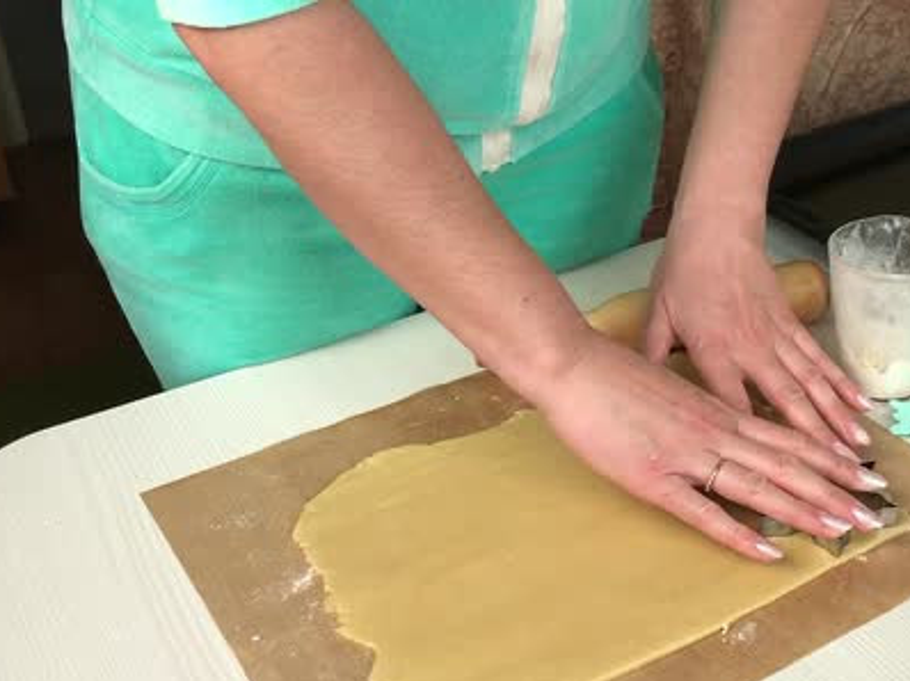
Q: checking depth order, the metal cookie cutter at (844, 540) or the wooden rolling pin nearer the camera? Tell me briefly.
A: The metal cookie cutter is closest.
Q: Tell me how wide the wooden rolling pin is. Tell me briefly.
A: Somewhere near 3.4cm.
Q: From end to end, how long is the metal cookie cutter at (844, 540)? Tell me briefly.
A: I'd say 7.0cm.
